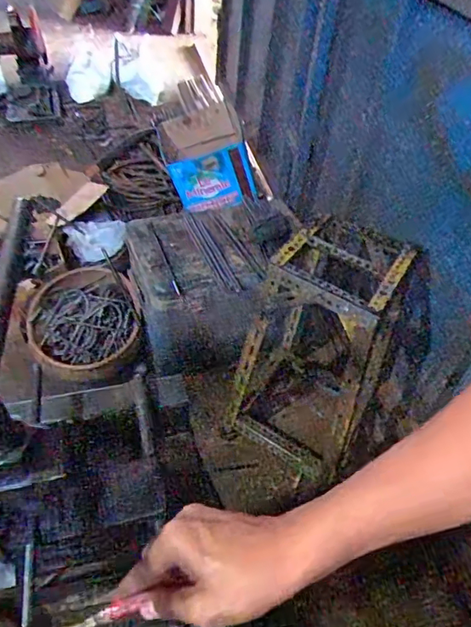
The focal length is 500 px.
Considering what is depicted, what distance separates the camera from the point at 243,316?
4.057ft

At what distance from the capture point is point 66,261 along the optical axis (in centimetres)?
157.2

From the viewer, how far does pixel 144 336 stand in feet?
4.515

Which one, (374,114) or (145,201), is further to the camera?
(145,201)

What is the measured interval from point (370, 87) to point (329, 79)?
0.433 ft

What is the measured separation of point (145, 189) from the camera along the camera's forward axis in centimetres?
194.5

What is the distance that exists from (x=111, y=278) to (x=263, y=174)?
40.90 inches

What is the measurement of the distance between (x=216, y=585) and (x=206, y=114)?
1.885m

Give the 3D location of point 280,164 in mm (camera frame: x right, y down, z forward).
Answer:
(206, -688, 2295)

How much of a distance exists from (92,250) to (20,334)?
361mm

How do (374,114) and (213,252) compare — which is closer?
(374,114)

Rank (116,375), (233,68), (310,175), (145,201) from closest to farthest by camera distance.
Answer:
1. (116,375)
2. (310,175)
3. (145,201)
4. (233,68)

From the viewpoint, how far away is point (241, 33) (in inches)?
93.53

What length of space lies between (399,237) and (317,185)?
1.549 ft

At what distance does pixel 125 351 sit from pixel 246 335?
1.170 ft

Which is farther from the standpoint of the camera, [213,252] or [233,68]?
[233,68]

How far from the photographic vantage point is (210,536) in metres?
0.328

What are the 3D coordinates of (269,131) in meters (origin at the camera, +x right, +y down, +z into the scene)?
(0.148, -0.804, 2.193)

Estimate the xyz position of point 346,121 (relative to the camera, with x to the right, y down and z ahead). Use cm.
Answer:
(28.9, -50.2, 129.8)

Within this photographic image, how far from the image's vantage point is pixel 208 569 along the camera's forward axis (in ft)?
1.035

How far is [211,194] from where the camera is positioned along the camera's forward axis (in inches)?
69.20

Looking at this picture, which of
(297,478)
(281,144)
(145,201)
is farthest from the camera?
(281,144)

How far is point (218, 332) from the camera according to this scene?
1.247 m
